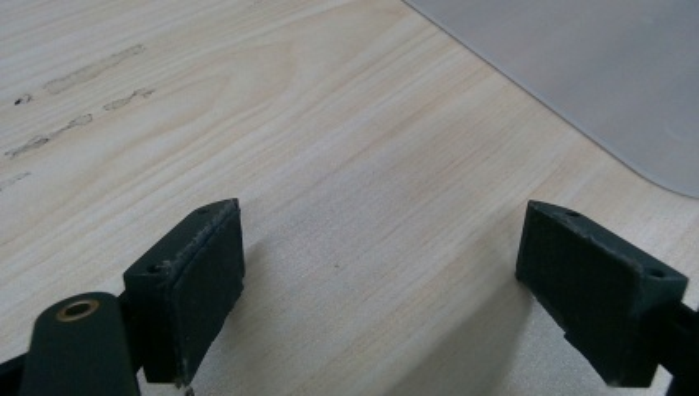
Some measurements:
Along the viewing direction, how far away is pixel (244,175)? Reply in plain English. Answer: Measured from the camera, pixel (244,175) is 12.0 centimeters away.
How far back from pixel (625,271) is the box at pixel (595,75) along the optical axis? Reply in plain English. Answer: The extra depth of the box at pixel (595,75) over pixel (625,271) is 8.2 centimeters.
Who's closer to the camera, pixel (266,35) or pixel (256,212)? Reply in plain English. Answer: In the depth comparison of pixel (266,35) and pixel (256,212), the closer one is pixel (256,212).
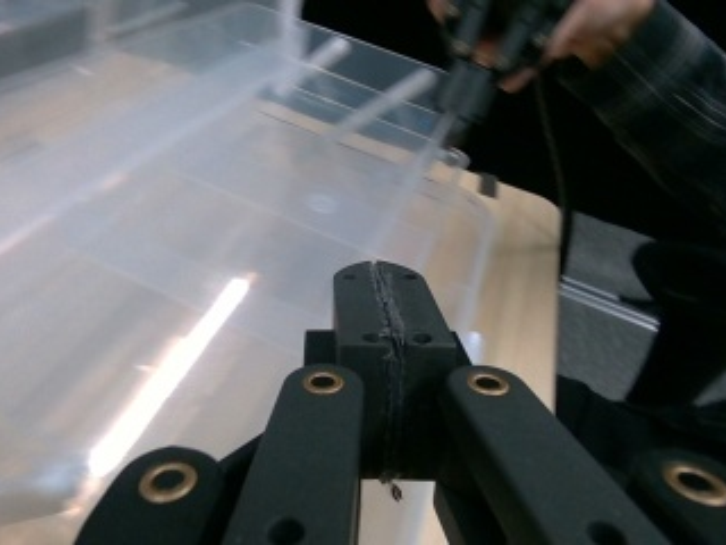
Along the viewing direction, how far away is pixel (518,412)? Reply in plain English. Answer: Measured from the camera, pixel (518,412) is 6.8 centimeters away.
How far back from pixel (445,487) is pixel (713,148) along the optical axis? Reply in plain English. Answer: The extra depth of pixel (713,148) over pixel (445,487) is 29.1 centimeters.
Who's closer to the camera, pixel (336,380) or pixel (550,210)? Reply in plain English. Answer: In the depth comparison of pixel (336,380) and pixel (550,210), the closer one is pixel (336,380).
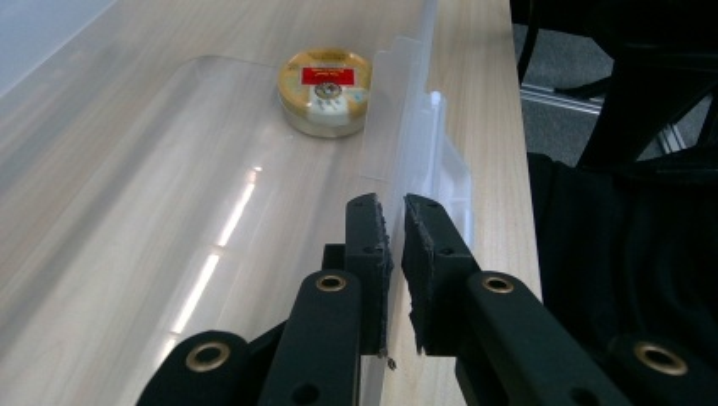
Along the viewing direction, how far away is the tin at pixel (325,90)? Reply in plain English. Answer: Measured from the camera, the tin at pixel (325,90) is 24.5 centimeters away.
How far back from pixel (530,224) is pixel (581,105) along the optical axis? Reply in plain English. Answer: The extra depth of pixel (581,105) over pixel (530,224) is 102.9 centimeters.
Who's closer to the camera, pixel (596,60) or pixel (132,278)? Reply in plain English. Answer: In the depth comparison of pixel (596,60) and pixel (132,278), the closer one is pixel (132,278).
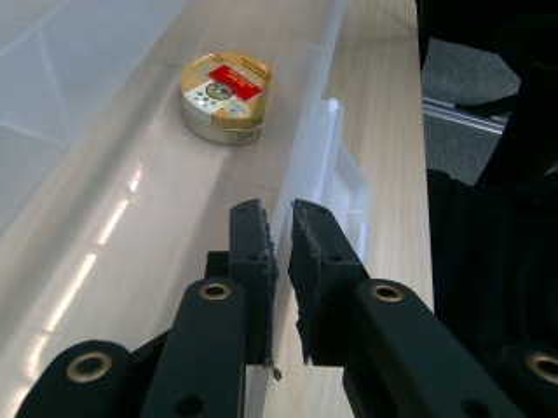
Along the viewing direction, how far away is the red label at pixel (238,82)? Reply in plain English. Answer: Measured from the camera, the red label at pixel (238,82) is 25.1 centimeters away.
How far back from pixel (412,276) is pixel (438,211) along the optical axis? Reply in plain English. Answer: The extra depth of pixel (438,211) over pixel (412,276) is 13.1 centimeters.
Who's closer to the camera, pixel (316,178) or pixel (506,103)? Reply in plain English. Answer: In the depth comparison of pixel (316,178) and pixel (506,103), the closer one is pixel (316,178).
